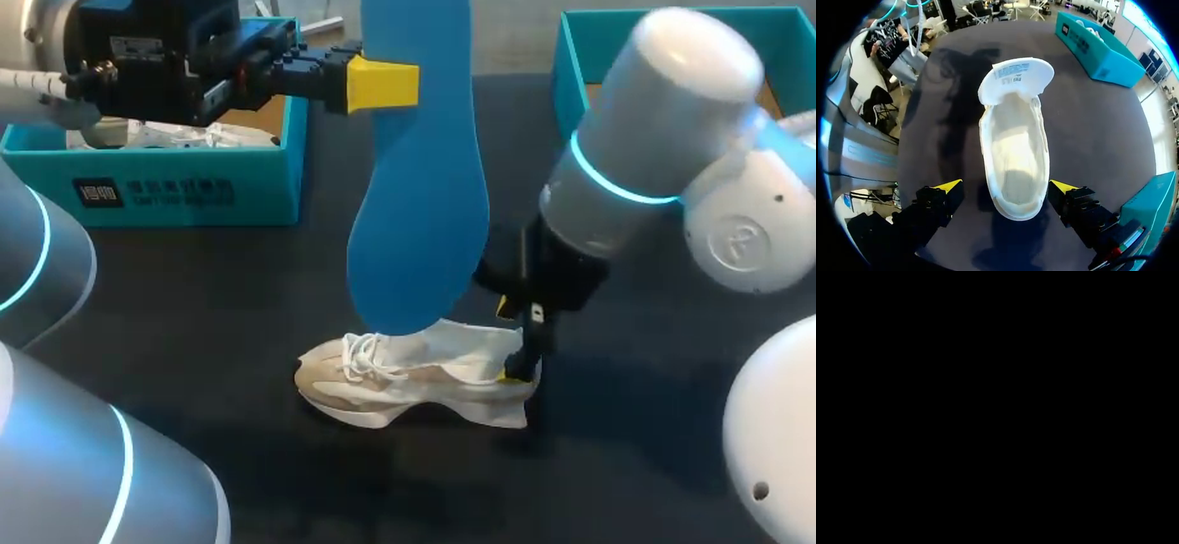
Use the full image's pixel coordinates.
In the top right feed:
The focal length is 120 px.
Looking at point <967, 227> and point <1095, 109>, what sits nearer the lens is point <967, 227>.
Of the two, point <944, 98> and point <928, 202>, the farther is point <944, 98>.
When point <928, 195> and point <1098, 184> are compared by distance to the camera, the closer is point <928, 195>.
